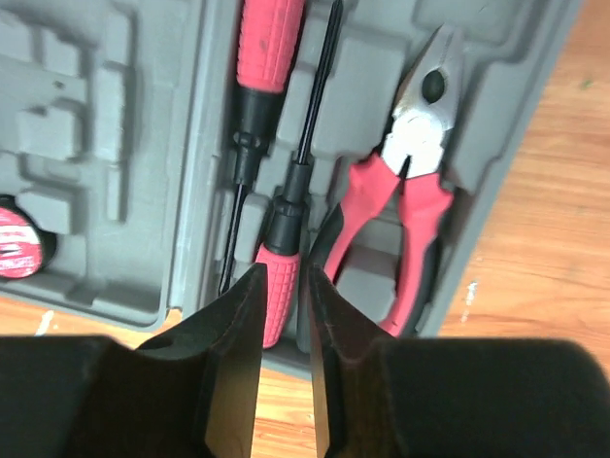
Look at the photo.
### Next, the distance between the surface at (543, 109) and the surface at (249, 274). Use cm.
13.9 cm

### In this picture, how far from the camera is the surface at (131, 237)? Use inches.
7.9 in

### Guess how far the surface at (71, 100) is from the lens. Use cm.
17.2 cm

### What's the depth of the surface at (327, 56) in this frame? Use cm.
14.4 cm

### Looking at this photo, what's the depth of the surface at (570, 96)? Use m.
0.154 m

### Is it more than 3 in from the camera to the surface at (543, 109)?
yes

